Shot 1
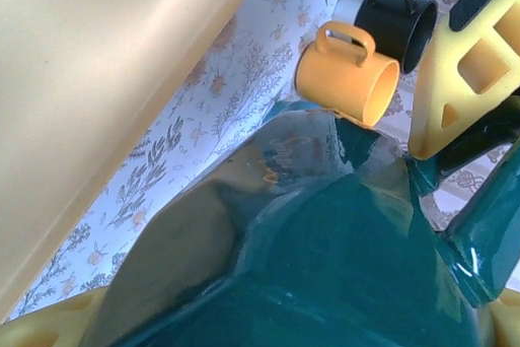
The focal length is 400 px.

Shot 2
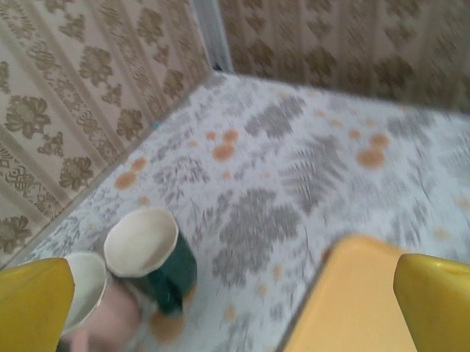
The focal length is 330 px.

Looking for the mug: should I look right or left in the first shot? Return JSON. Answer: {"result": "right"}
